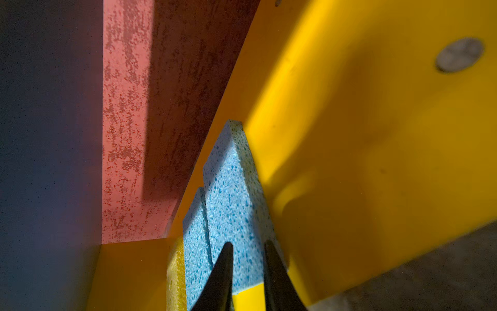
From the jaws, how far left or right is the blue sponges located at <234, 193>? Use a full sentence. -> The arm's lateral step to align the jaws with the blue sponges located at <234, 193> is 0.3 inches left.
In the approach direction, what's the distance between the fingertips and the blue sponges located at <234, 193>? Use a full sentence. -> Ignoring sideways offset, the blue sponges located at <234, 193> are ahead of the fingertips along the tool axis by 1.6 inches.
